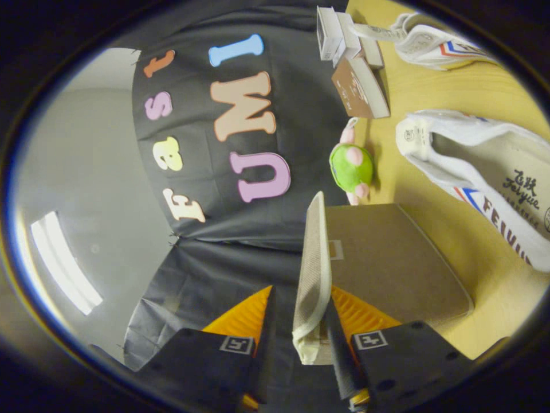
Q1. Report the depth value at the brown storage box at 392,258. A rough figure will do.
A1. approx. 7 in

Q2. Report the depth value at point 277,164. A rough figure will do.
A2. approx. 38 in

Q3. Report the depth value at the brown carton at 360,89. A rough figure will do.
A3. approx. 11 in

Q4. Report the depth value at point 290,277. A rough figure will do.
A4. approx. 39 in

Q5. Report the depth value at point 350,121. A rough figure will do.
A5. approx. 17 in

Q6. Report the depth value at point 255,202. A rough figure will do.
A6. approx. 45 in

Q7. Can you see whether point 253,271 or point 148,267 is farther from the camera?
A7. point 148,267

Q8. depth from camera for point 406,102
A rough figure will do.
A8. approx. 8 in

